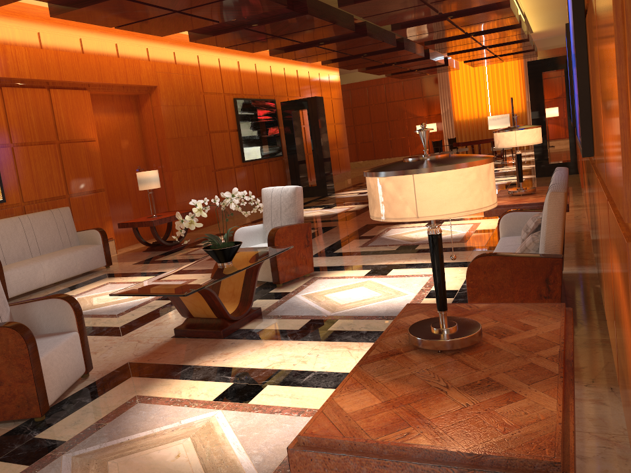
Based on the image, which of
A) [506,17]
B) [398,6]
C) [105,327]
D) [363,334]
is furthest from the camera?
[506,17]

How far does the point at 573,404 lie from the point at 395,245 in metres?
5.59

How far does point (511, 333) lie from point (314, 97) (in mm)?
12812

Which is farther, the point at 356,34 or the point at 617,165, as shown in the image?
the point at 356,34

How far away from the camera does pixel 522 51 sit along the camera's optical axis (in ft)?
59.6

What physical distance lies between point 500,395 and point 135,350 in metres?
3.39

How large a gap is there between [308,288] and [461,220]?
142 inches

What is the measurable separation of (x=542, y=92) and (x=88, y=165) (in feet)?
30.2

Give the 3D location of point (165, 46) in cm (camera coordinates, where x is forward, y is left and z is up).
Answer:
(1091, 283, 359)

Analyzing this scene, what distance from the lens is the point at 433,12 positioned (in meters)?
9.75

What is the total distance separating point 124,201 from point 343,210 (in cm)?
407

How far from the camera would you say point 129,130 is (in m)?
10.4

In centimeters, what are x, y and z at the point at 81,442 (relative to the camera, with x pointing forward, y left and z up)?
(309, 123, -108)

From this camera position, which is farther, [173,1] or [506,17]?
[506,17]

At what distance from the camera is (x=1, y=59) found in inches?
295

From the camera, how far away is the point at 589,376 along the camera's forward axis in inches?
122

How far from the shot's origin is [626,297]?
166cm

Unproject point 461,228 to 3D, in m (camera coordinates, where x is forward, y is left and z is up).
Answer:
(7.86, -1.95, 0.11)

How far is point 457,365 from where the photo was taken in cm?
197

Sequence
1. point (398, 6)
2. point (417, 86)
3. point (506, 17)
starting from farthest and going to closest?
point (417, 86) → point (506, 17) → point (398, 6)

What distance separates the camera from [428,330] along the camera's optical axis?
2.18 m

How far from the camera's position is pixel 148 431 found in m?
3.12

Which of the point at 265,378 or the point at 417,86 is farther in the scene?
the point at 417,86
